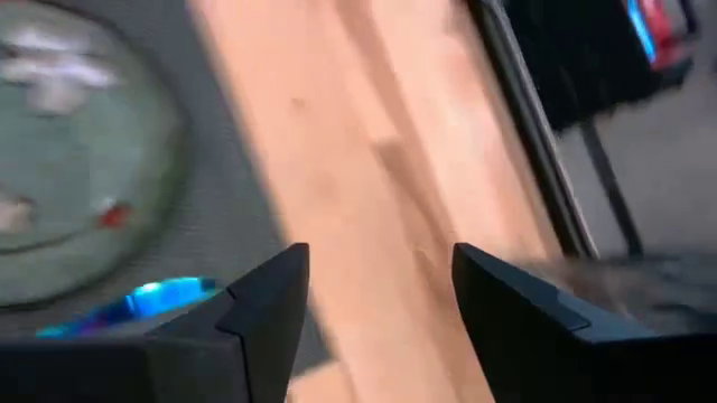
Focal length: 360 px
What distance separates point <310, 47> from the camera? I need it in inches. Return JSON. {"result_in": 13.0}
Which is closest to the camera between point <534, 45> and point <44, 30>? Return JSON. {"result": "point <44, 30>"}
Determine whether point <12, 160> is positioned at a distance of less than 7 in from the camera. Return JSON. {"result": false}
